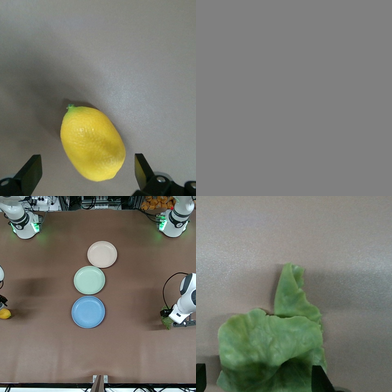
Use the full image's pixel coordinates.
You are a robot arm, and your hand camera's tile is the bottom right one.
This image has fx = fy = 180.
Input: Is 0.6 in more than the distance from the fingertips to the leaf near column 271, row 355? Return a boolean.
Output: False
